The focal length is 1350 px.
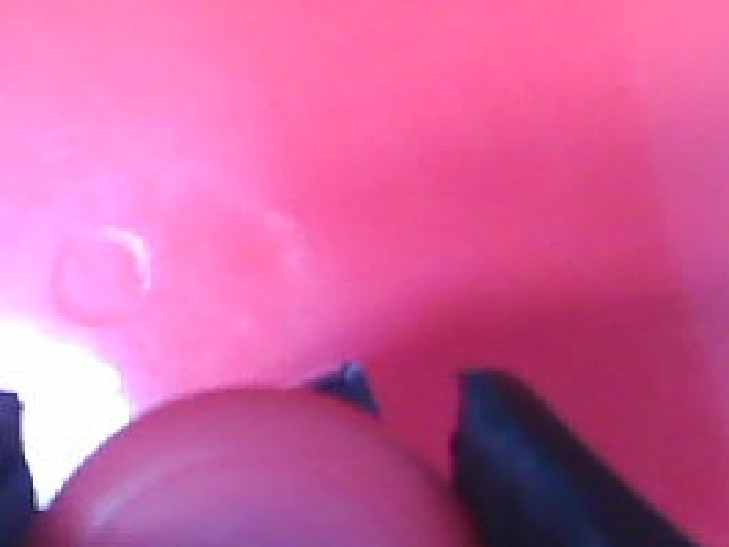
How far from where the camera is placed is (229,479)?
0.101m

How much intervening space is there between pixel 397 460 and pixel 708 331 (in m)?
0.121

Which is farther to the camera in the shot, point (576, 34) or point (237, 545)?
point (576, 34)

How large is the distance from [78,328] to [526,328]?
6.9 cm

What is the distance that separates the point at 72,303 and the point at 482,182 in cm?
6.7

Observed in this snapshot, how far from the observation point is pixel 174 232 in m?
0.210

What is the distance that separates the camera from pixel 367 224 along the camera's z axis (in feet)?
0.700

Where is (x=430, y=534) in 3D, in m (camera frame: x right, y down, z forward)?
(0.005, 0.019, 0.102)

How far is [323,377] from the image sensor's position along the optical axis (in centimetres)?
20.5

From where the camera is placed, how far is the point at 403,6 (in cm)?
21.6

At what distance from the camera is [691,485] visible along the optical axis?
21.4 cm

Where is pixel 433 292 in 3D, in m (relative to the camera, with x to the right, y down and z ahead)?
(0.011, 0.003, 0.213)

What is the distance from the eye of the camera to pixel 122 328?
0.208m

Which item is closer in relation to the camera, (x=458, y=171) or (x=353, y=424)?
(x=353, y=424)

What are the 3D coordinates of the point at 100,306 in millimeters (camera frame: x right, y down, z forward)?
(-41, 5, 208)

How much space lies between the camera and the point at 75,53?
0.692 ft

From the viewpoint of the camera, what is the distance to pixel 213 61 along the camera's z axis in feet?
0.699

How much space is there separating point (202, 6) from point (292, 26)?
0.049 feet

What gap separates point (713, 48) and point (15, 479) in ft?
0.509
